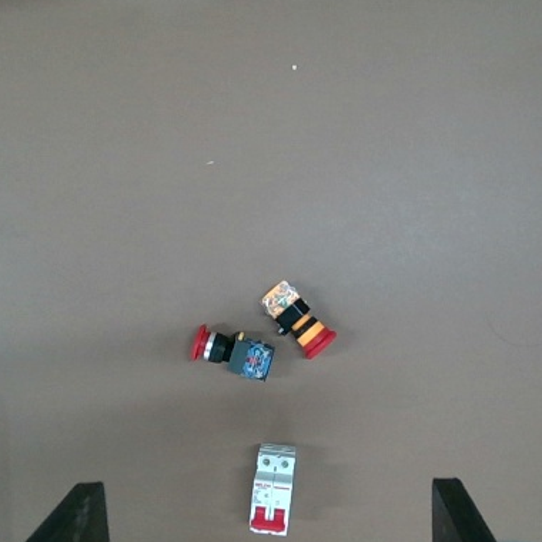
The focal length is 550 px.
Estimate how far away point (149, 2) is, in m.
0.557
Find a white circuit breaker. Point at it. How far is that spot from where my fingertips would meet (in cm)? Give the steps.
Where the fingertips would meet: pixel (269, 489), depth ~ 16.4 cm
White circuit breaker: pixel (271, 489), depth ~ 50.3 cm
Forward = object depth - fingertip depth = 50.3 - 16.4 = 33.9 cm
Right of the fingertips ~ -2.0 cm
Down from the fingertips ~ 12.4 cm
Straight-line distance = sqrt(forward**2 + right**2 + down**2) = sqrt(33.9**2 + (-2.0)**2 + 12.4**2) = 36.2 cm
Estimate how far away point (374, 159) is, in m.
0.558
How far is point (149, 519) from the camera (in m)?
0.570
